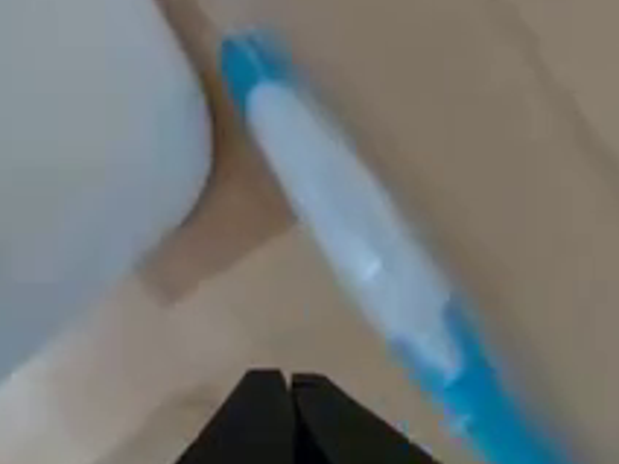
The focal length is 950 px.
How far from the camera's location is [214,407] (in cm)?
19.6

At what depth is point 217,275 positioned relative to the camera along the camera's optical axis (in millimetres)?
187

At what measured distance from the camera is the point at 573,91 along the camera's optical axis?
15.4 centimetres

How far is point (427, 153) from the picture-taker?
16.5 cm

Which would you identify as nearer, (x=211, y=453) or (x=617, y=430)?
(x=211, y=453)

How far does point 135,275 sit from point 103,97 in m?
0.050

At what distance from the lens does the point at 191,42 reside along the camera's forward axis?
0.575 feet

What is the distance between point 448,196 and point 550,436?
46mm

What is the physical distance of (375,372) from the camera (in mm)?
181

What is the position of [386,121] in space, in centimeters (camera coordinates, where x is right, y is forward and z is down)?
(1.3, 16.6, -1.9)

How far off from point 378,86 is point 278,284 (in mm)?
43

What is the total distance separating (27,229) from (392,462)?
76 millimetres

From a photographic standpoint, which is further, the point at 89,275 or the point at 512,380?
the point at 512,380

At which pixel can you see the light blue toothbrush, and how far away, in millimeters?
[410,316], 171 millimeters

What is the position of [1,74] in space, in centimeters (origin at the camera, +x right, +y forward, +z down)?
(-4.7, 14.1, -2.4)

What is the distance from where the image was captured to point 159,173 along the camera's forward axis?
16.4 centimetres

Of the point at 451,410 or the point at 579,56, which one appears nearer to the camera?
the point at 579,56

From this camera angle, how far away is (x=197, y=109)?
17.3 cm
